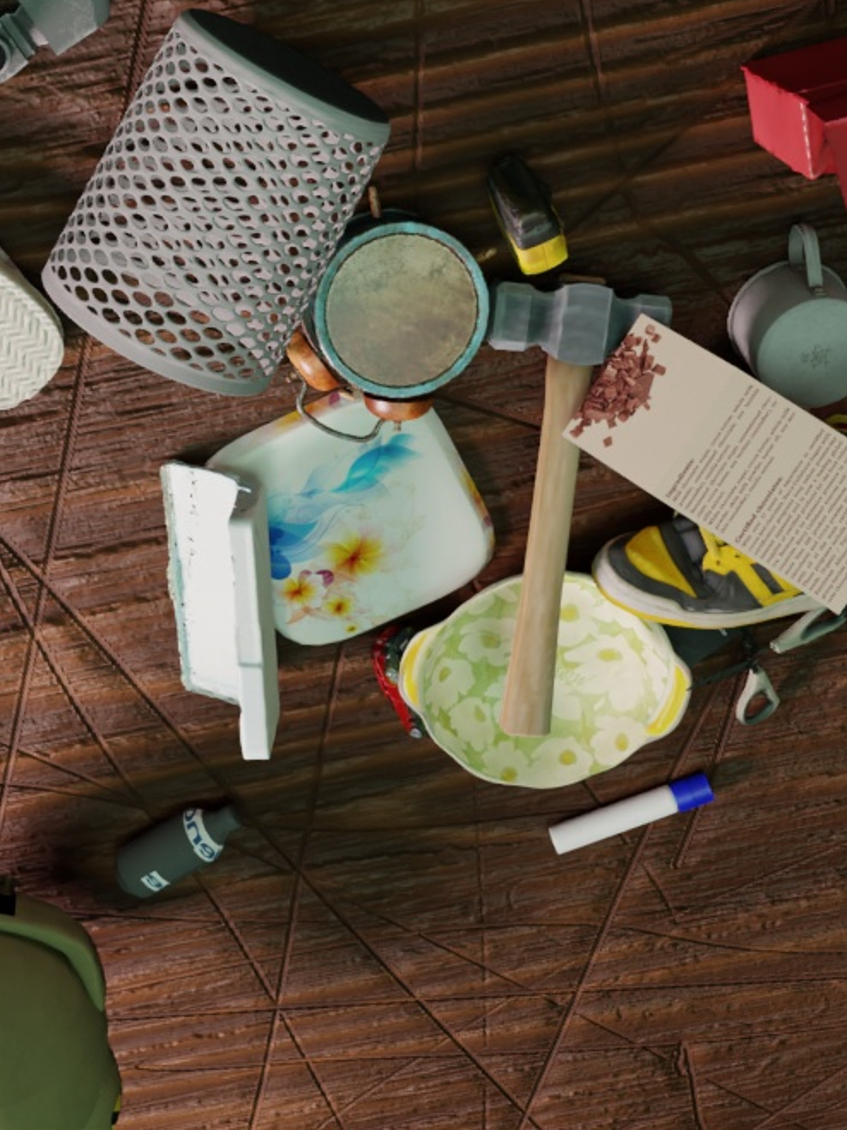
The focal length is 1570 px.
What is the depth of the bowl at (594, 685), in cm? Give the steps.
Edges: (457, 764), (663, 627)
Actual size across the view ≈ 18.5 cm
Size in pixels = √((663 − 457)² + (764 − 627)²) = 247 px
Depth = focal length × actual size ÷ size in pixels = 1570 × 18.5 ÷ 247 = 117.6 cm
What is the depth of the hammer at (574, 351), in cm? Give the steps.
Edges: (586, 280), (530, 736)
Actual size across the view ≈ 31.6 cm
Size in pixels = √((586 − 530)² + (736 − 280)²) = 459 px
Depth = focal length × actual size ÷ size in pixels = 1570 × 31.6 ÷ 459 = 108.1 cm
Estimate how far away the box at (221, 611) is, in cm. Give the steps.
Edges: (223, 472), (245, 759)
Actual size across the view ≈ 20.5 cm
Size in pixels = √((245 − 223)² + (759 − 472)²) = 288 px
Depth = focal length × actual size ÷ size in pixels = 1570 × 20.5 ÷ 288 = 111.8 cm
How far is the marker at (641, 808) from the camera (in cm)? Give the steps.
Edges: (551, 843), (711, 785)
Actual size across the view ≈ 13.8 cm
Size in pixels = √((711 − 551)² + (843 − 785)²) = 170 px
Depth = focal length × actual size ÷ size in pixels = 1570 × 13.8 ÷ 170 = 127.4 cm
